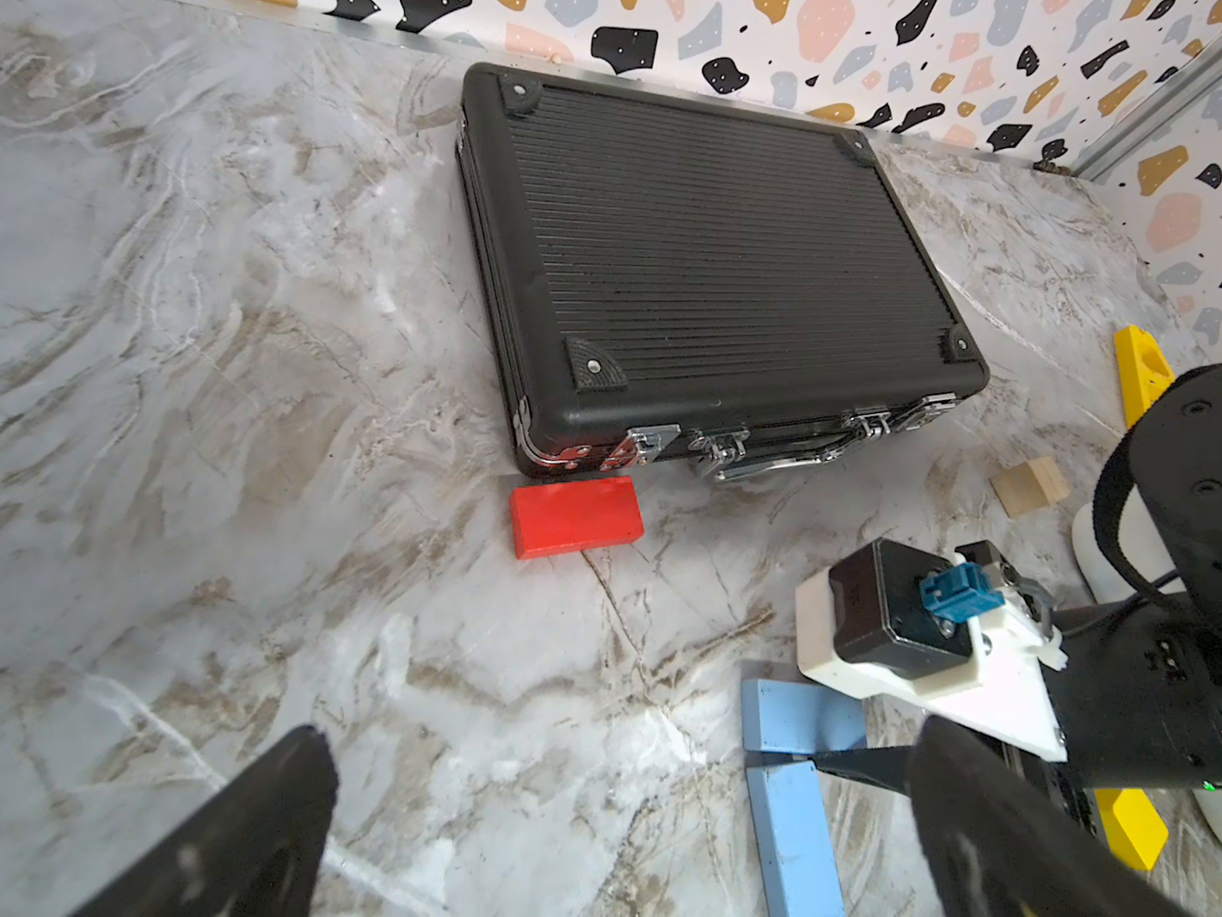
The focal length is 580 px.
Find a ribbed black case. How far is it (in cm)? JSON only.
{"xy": [726, 320], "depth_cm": 29.4}
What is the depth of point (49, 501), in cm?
21.5
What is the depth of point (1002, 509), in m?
0.409
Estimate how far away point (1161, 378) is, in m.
0.548
